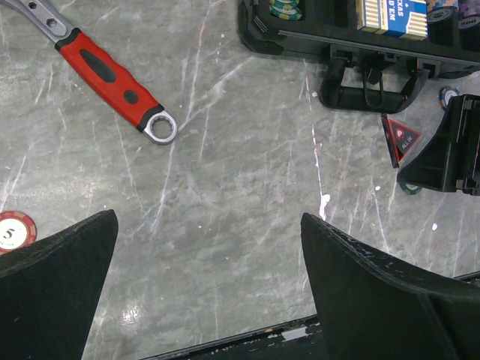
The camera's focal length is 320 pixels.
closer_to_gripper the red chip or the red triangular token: The red chip
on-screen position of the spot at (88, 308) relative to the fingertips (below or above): Below
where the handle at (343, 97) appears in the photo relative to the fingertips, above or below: Above
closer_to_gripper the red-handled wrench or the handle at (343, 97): The red-handled wrench
